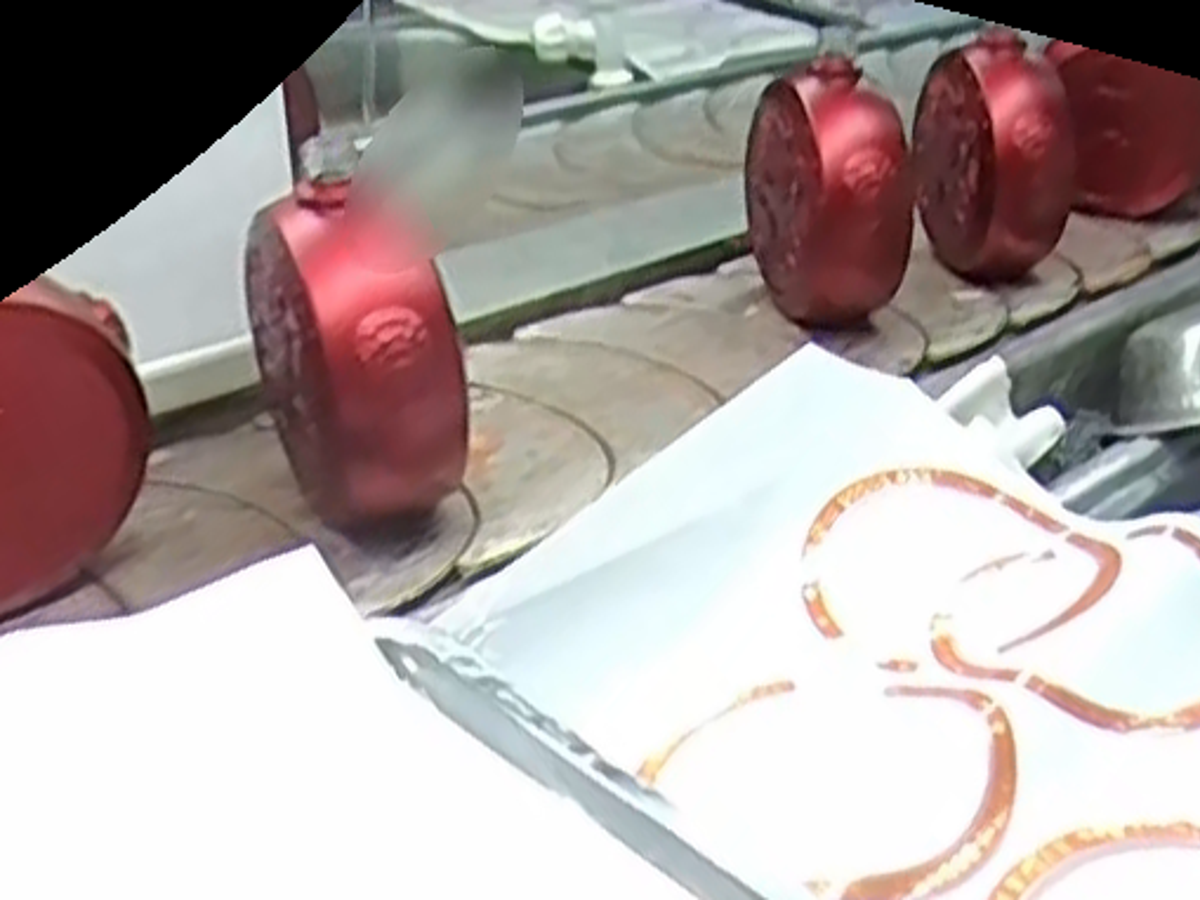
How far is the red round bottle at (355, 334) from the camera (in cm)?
62.2
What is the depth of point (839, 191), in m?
0.82
